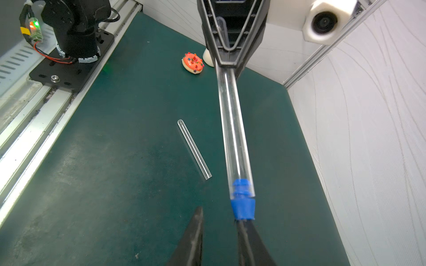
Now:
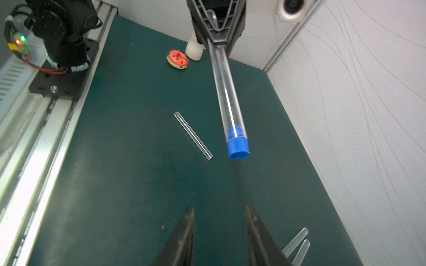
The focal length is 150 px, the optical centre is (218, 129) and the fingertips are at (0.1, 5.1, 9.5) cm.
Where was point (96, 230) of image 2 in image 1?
[58, 248]
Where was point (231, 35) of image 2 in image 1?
[242, 57]
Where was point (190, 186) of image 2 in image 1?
[179, 208]
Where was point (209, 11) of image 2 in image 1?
[221, 22]
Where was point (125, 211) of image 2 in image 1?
[98, 229]
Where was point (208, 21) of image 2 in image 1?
[218, 35]
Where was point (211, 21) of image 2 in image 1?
[221, 36]
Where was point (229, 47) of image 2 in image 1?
[239, 70]
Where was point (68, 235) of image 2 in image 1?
[25, 250]
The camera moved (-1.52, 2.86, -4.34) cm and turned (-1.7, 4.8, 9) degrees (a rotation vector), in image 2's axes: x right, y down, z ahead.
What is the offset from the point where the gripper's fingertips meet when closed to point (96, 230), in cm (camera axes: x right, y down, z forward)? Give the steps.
In image 1: (58, 248)
Lens distortion: small
Corrected for the turn = (58, 248) rotated by (1.7, -4.8, -9) degrees = (56, 277)
Parallax in y = 277 − 230 = 47 px
Pixels from centre = 277 − 129 = 148 px
Depth = (focal length × move down − pixels from centre × move ahead) ÷ parallax = (150 × 2.86 − 148 × (-4.34)) ÷ 47 = (429 − (-642.32)) ÷ 47 = 1071.32 ÷ 47 = 22.8 cm
Right of the camera ≈ -18.6 cm
Down from the camera ≈ 14.4 cm
Offset = (right, down, depth) − fingertips = (-18.6, 14.4, 22.8) − (0.1, 5.1, 9.5) = (-18.7, 9.3, 13.3) cm
Is that point where the fingertips would close? no
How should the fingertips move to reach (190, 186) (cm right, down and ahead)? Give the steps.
In image 1: (179, 208)
Lens distortion: small
Corrected for the turn = (179, 208) rotated by (1.7, -4.8, -9) degrees = (179, 210)
Parallax in y = 210 − 186 = 24 px
Pixels from centre = 210 − 129 = 81 px
Depth = (focal length × move down − pixels from centre × move ahead) ÷ parallax = (150 × 2.86 − 81 × (-4.34)) ÷ 24 = (429 − (-351.54)) ÷ 24 = 780.54 ÷ 24 = 32.5 cm
Right of the camera ≈ -6.0 cm
Down from the camera ≈ 11.5 cm
Offset = (right, down, depth) − fingertips = (-6.0, 11.5, 32.5) − (0.1, 5.1, 9.5) = (-6.1, 6.4, 23.0) cm
Is that point where the fingertips would close? no
